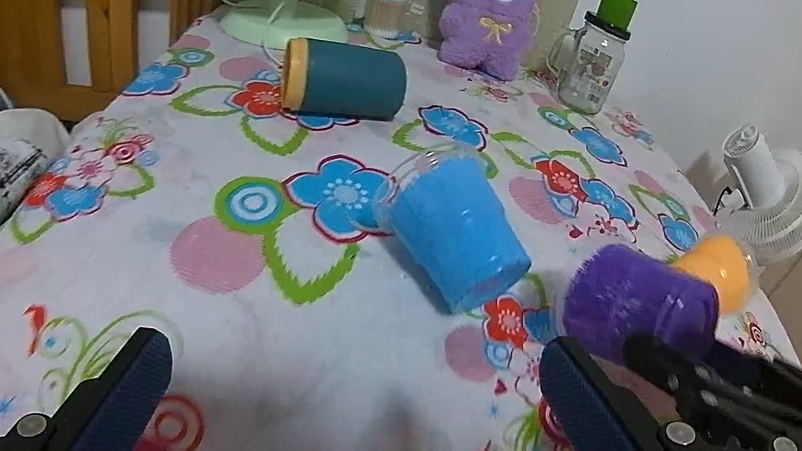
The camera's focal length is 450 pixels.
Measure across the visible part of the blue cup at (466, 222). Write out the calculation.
Actual span ~ 6.1 cm
Endpoints: (408, 252), (503, 204)
Span in pixels = sqrt((503 - 408)**2 + (252 - 204)**2) = 106 px
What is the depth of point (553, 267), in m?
0.30
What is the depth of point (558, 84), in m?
0.58
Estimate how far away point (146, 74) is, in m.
0.40
